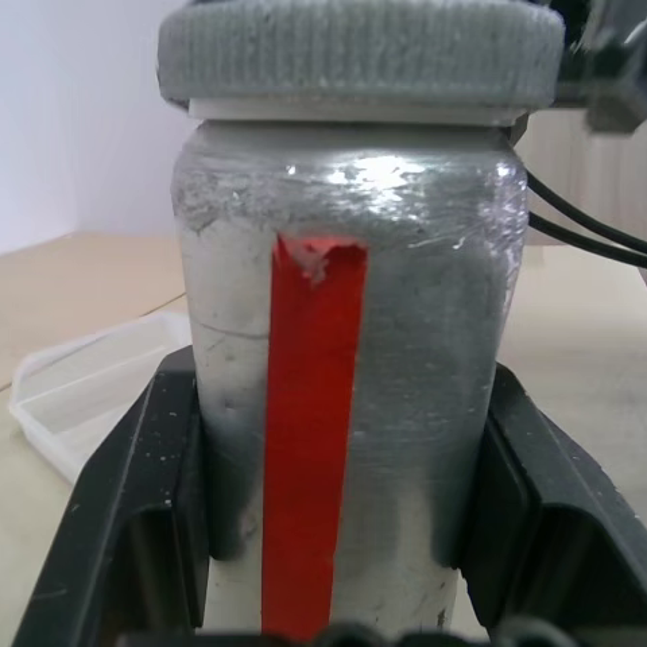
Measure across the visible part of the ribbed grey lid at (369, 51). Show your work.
True span ≈ 4.5 cm
Edges: (159, 47), (560, 55)
Span in the image = √((560 − 159)² + (55 − 47)²) = 401 px
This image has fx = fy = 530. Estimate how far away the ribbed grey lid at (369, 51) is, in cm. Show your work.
Distance from the camera = focal length × true span / span in the image = 530 × 4.5 / 401 = 5.9 cm
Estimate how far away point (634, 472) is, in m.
0.227
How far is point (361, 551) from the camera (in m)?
0.069
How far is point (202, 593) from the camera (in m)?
0.070
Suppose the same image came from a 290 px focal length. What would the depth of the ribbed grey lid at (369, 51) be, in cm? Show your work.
Distance from the camera = focal length × true span / span in the image = 290 × 4.5 / 401 = 3.3 cm
